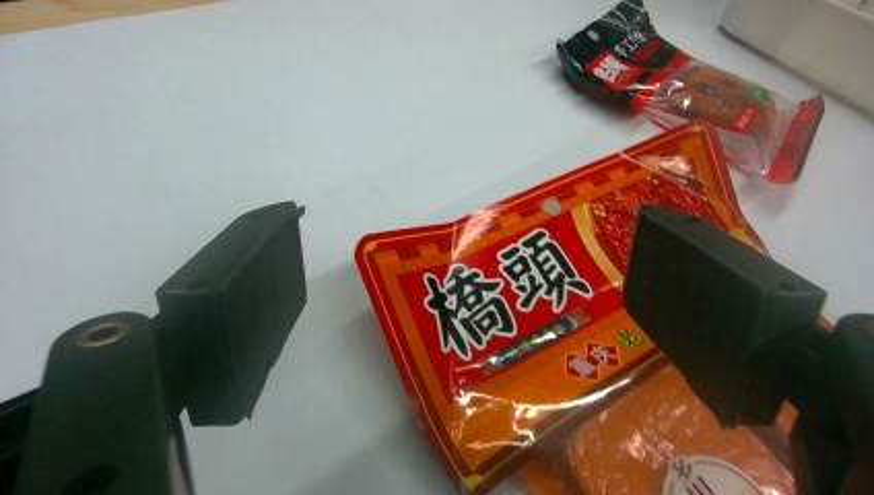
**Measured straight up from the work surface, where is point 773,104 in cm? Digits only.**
2.0

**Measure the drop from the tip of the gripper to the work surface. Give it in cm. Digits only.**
6.9

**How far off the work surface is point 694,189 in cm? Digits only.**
1.7

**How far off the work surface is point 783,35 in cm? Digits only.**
2.2

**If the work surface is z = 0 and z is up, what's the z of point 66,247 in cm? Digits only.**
0.0

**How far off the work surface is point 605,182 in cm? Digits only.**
1.9

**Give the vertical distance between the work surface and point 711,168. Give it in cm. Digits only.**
2.5

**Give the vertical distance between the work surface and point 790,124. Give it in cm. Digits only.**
1.5

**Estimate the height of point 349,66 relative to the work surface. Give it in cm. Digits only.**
0.0

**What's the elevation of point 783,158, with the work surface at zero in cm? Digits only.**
1.6

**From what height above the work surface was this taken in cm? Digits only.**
15.1

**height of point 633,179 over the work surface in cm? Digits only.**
1.9

